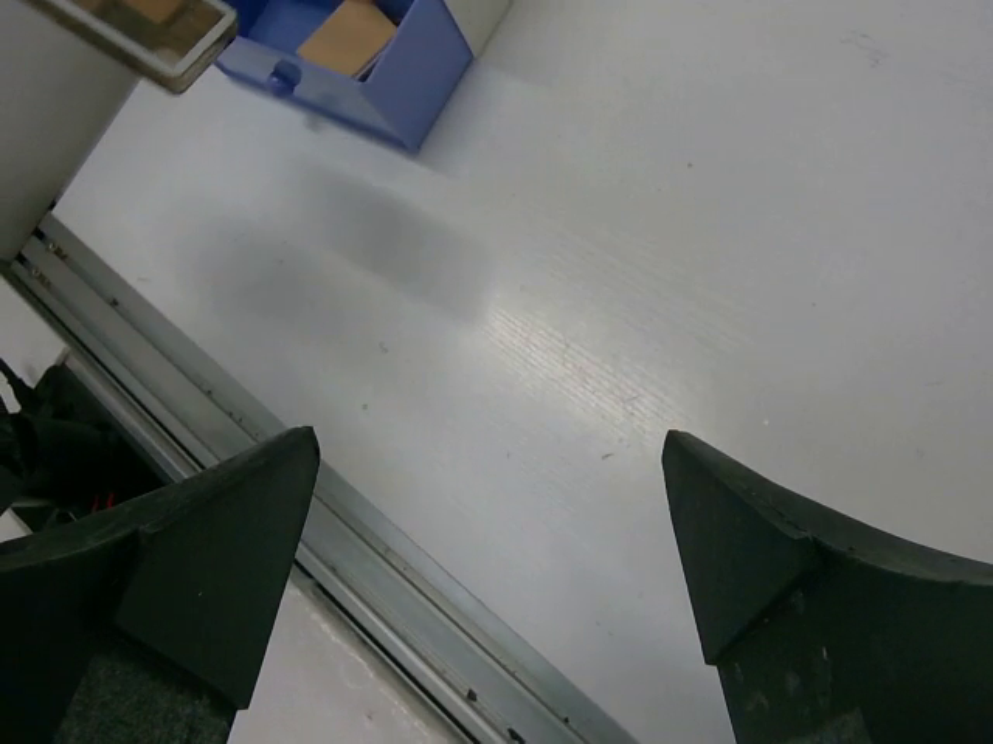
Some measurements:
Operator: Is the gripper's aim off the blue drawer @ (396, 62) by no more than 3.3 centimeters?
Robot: No.
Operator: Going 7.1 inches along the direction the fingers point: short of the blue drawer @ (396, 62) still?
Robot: Yes.
